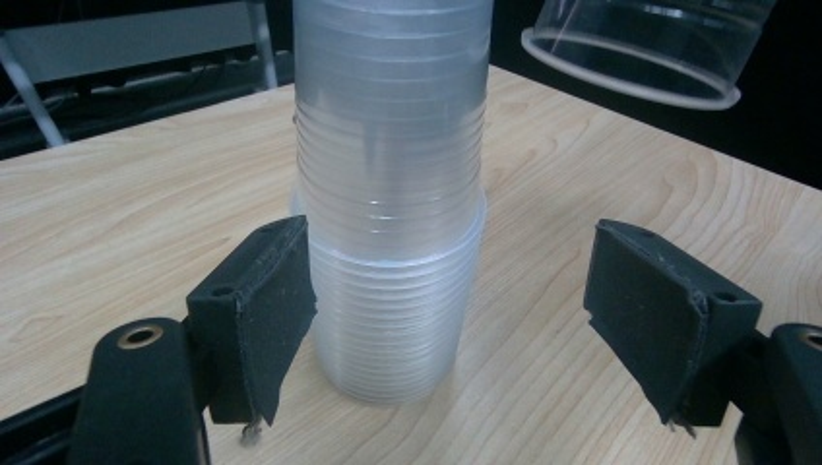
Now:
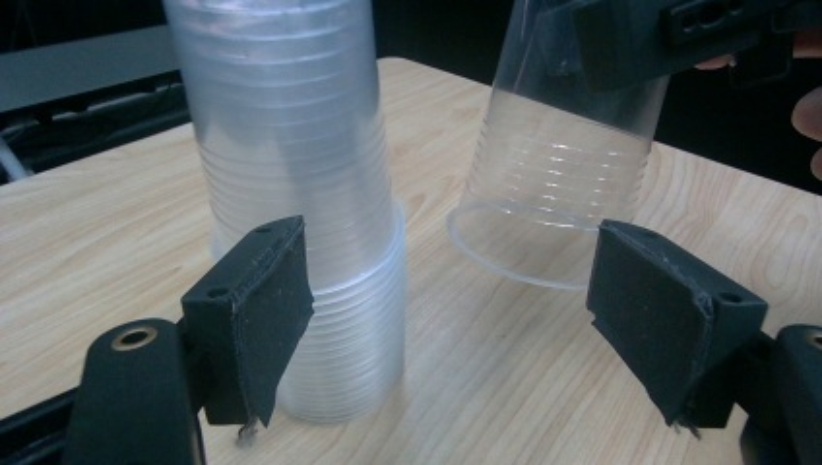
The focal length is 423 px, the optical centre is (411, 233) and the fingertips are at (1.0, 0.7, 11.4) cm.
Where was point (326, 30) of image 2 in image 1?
[450, 9]
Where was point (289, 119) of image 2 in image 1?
[394, 95]
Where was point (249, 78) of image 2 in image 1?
[362, 51]
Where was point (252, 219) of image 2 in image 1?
[336, 189]
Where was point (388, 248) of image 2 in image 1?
[467, 232]
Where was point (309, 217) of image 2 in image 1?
[394, 187]
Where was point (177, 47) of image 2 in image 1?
[297, 15]
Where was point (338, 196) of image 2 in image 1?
[428, 169]
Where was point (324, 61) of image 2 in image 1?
[443, 38]
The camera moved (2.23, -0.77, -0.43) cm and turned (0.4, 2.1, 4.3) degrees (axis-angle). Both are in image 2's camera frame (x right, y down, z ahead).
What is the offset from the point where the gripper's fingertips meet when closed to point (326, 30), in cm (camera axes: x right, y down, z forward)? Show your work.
Match in image 1: (450, 9)
Lens distortion: small
Without the rotation = (450, 9) rotated by (-0.4, -2.1, -4.3) degrees = (418, 12)
Shift in x = 418 − 326 = 92 px
Pixels from centre = 418 − 411 = 7 px
Depth = (focal length × move right − pixels from centre × move ahead) / shift = (423 × 2.23 − 7 × (-0.43)) / 92 = (943.29 − (-3.01)) / 92 = 946.3 / 92 = 10.3 cm
Right of the camera = (x − centre x) × depth / focal length = (326 − 411) × 10.3 / 423 = -2.1 cm
Down from the camera = (y − centre y) × depth / focal length = (30 − 233) × 10.3 / 423 = -4.9 cm
From the fingertips = (right, down, depth) − fingertips = (-2.1, -4.9, 10.3) − (1.0, 0.7, 11.4) = (-3.1, -5.6, -1.1) cm
Would the fingertips close on that exact spot? no
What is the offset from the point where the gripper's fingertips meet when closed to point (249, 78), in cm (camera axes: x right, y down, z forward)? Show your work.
Match in image 1: (362, 51)
Lens distortion: small
Without the rotation = (362, 51) rotated by (-0.4, -2.1, -4.3) degrees = (333, 58)
Shift in x = 333 − 249 = 84 px
Pixels from centre = 333 − 411 = -78 px
Depth = (focal length × move right − pixels from centre × move ahead) / shift = (423 × 2.23 − (-78) × (-0.43)) / 84 = (943.29 − 33.54) / 84 = 909.75 / 84 = 10.8 cm
Right of the camera = (x − centre x) × depth / focal length = (249 − 411) × 10.8 / 423 = -4.1 cm
Down from the camera = (y − centre y) × depth / focal length = (78 − 233) × 10.8 / 423 = -4.0 cm
From the fingertips = (right, down, depth) − fingertips = (-4.1, -4.0, 10.8) − (1.0, 0.7, 11.4) = (-5.1, -4.7, -0.6) cm
Would the fingertips close on that exact spot? no
